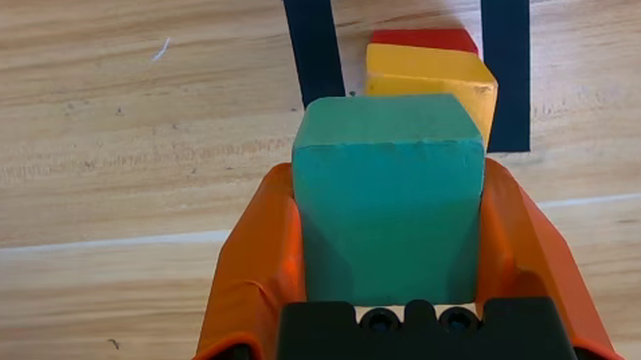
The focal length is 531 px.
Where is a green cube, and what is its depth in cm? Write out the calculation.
Pixel: (388, 212)
Endpoints: (297, 202), (480, 198)
Apparent size = √((480 − 297)² + (202 − 198)²) = 183 px
Actual size ≈ 4.2 cm
Depth = focal length × actual size / apparent size = 531 × 4.2 / 183 = 12.2 cm
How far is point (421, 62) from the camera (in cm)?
16.8
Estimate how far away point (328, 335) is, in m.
0.074
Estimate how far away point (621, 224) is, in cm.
25.6
